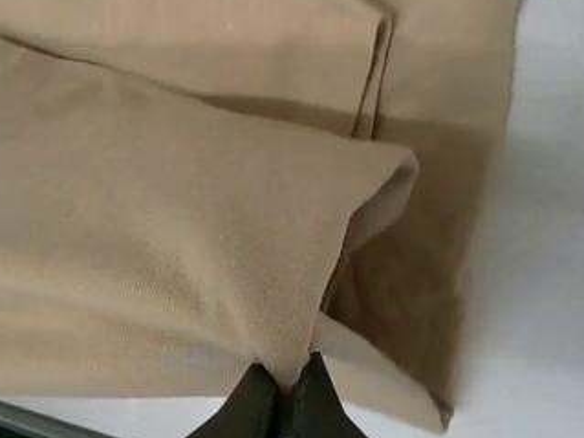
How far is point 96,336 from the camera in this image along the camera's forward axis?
0.173 m

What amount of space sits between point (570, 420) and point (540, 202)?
0.104m

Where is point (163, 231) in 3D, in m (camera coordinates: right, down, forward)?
(-0.031, 0.003, 0.177)

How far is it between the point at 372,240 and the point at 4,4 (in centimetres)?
17.7

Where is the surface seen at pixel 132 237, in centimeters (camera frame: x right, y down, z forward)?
(-3.9, 0.5, 17.9)

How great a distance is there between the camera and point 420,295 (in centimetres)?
28.4

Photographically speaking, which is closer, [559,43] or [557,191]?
[559,43]

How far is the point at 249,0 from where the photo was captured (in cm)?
25.3

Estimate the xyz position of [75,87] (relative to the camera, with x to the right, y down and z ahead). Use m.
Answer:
(-0.081, -0.049, 0.277)

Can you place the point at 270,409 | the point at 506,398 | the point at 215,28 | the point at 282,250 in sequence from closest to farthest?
the point at 270,409, the point at 282,250, the point at 215,28, the point at 506,398

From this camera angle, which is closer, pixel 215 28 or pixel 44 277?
pixel 44 277

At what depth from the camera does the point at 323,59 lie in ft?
0.824

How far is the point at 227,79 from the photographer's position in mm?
274

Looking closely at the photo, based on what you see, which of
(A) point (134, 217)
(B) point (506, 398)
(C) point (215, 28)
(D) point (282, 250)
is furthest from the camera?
(B) point (506, 398)

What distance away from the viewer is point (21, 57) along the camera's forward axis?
0.967 feet

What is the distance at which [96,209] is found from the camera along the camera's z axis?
0.191 metres

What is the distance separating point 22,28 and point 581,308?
24.7cm

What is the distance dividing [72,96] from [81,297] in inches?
4.64

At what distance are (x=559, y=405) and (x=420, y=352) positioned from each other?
0.061 m

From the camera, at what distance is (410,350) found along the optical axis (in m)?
0.297

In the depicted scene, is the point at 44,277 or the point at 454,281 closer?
the point at 44,277

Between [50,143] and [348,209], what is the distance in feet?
0.349

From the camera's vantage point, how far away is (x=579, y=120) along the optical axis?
222mm
